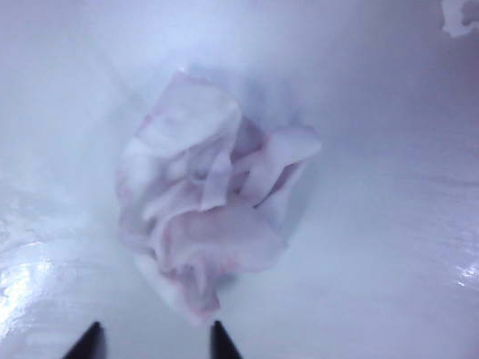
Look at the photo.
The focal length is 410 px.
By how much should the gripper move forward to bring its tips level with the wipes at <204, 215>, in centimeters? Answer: 8.5 centimeters
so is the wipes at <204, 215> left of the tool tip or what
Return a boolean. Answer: False
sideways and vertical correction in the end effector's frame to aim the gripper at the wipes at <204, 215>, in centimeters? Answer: 1.1 centimeters right; 3.3 centimeters down
